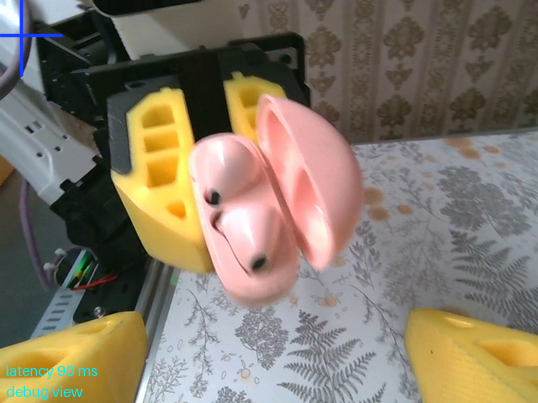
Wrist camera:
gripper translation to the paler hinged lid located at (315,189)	0.8 cm right / 4.5 cm up / 0.7 cm back
